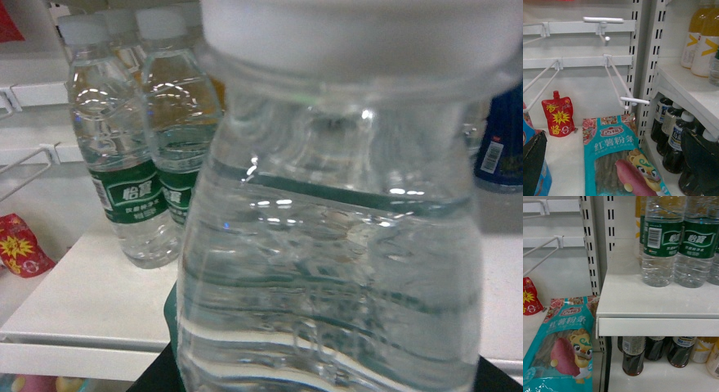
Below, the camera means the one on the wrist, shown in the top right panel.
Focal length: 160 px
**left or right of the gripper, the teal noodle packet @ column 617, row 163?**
right

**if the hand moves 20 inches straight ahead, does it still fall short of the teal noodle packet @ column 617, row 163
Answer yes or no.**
No

